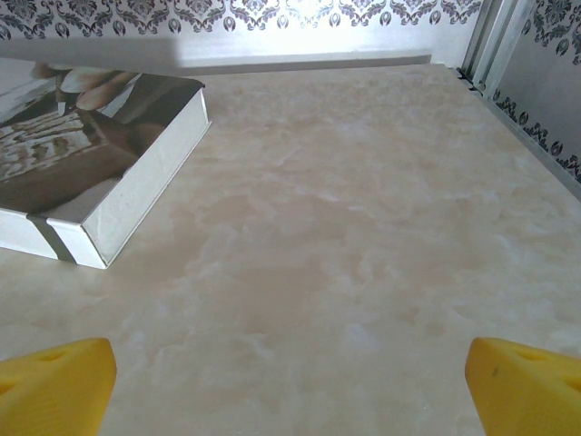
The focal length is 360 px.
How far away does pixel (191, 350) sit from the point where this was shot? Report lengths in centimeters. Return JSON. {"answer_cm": 18.1}
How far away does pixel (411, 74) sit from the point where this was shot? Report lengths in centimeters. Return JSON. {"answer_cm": 40.8}
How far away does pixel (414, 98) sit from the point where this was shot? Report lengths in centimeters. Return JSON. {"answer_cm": 36.9}
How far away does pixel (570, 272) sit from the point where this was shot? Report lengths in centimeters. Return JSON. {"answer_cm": 21.5}
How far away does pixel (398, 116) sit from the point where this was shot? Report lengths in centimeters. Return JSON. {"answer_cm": 34.3}
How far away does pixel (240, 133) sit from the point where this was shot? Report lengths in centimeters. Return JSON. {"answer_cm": 31.9}
